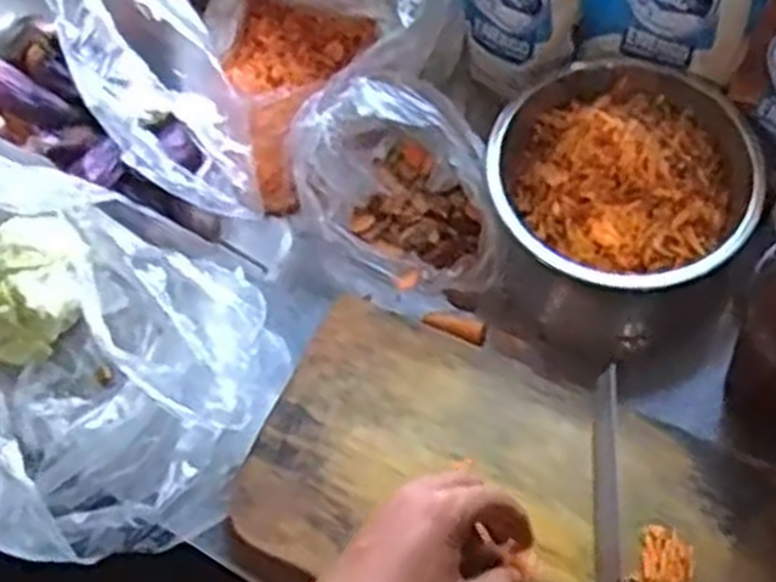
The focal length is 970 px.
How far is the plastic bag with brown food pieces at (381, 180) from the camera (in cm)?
69.1
